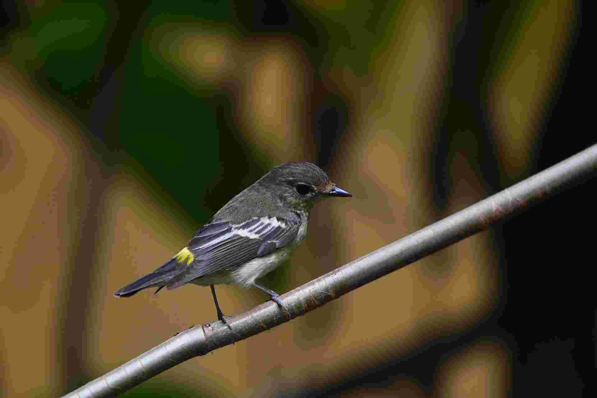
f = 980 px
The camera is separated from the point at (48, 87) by 54.5 centimetres.
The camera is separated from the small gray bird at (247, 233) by 46.6 centimetres.
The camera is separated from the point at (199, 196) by 50.3 centimetres.
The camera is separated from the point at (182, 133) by 48.8 centimetres.
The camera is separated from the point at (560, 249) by 60.9 centimetres.
